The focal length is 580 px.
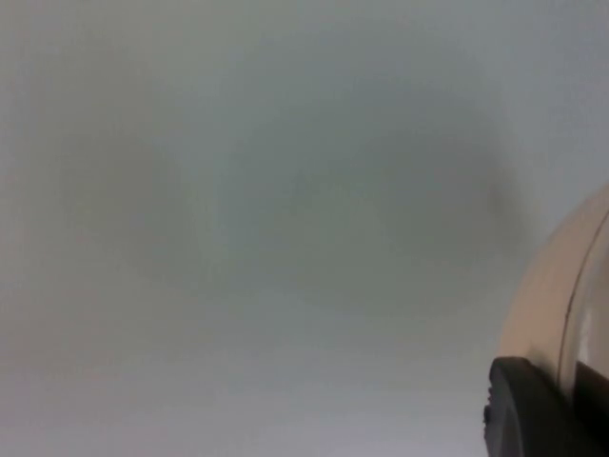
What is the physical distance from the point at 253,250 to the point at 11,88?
144 millimetres

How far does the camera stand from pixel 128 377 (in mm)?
278

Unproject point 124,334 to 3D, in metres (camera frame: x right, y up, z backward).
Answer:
(-0.088, -0.046, -0.281)

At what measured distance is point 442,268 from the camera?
30.1 centimetres

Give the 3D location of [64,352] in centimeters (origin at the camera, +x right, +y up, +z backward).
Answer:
(-11.5, -5.3, -27.7)

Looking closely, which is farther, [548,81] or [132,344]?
[548,81]

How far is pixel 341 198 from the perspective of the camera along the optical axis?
0.301 meters

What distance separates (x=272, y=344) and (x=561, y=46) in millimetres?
227

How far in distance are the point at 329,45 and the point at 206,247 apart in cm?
12.6

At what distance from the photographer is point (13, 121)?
29.0 centimetres

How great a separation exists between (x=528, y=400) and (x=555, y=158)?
248 millimetres

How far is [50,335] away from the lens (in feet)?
0.910

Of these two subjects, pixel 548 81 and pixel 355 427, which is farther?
pixel 548 81

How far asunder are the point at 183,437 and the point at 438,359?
0.426 feet

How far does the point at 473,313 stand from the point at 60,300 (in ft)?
0.668

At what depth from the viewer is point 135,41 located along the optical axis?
302 mm

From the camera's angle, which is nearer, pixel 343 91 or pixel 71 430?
pixel 71 430

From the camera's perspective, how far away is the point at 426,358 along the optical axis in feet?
0.965

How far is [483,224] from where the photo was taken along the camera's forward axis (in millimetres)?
307

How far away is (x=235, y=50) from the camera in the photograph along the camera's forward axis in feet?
1.006

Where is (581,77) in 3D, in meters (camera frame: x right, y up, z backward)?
(0.151, 0.089, -0.324)
